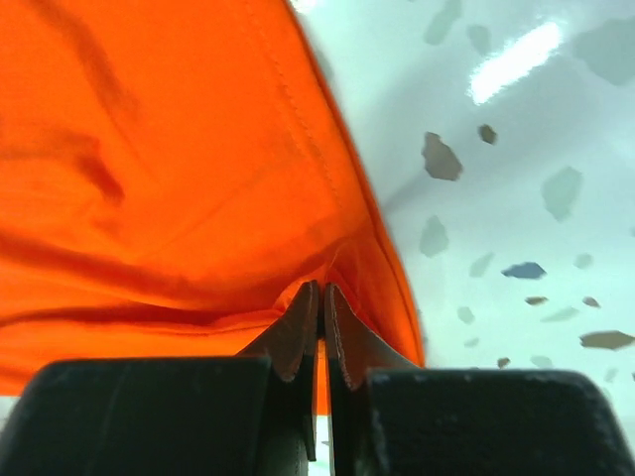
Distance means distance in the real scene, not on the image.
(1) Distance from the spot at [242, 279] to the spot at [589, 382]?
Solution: About 6.7 in apart.
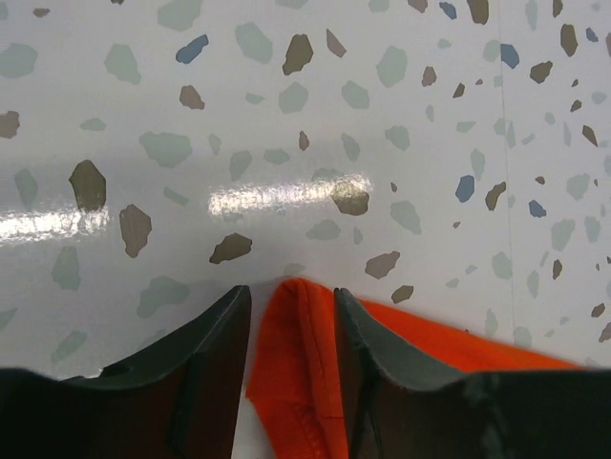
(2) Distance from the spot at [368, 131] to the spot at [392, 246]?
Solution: About 2.3 in apart.
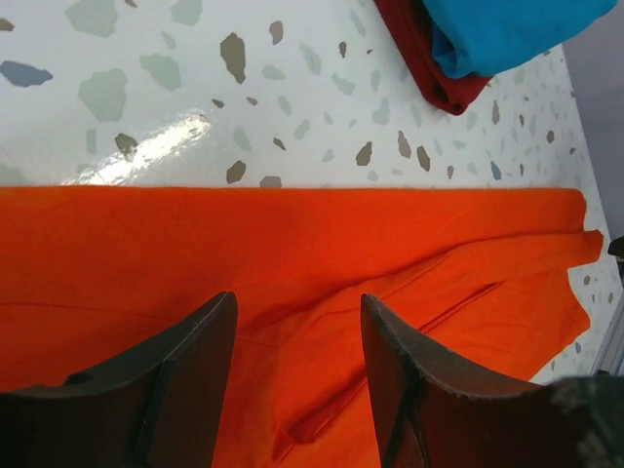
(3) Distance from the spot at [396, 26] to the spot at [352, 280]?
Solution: About 6.9 in apart.
